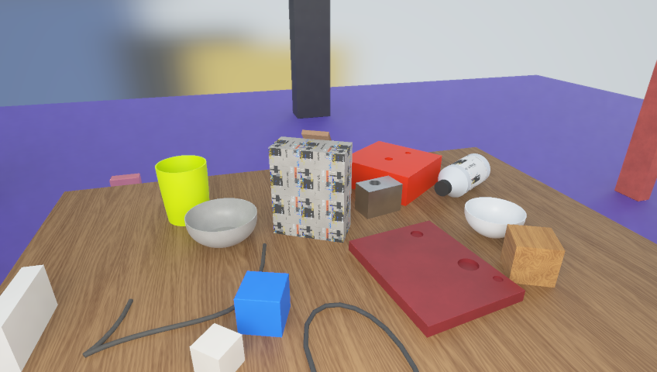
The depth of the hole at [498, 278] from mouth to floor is 0.3 centimetres.
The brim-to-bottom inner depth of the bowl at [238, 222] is 4.3 centimetres.
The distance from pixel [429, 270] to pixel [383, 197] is 19.5 centimetres.
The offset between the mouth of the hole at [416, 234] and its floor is 0.5 centimetres.
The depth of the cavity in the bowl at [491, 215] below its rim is 4.0 centimetres.
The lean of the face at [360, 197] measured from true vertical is 0°.
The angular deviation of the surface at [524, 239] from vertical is 90°.
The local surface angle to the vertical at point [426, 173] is 0°.
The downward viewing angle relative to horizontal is 25°.
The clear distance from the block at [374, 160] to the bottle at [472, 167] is 1.8 centimetres.
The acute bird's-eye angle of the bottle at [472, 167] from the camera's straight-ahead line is 44°.
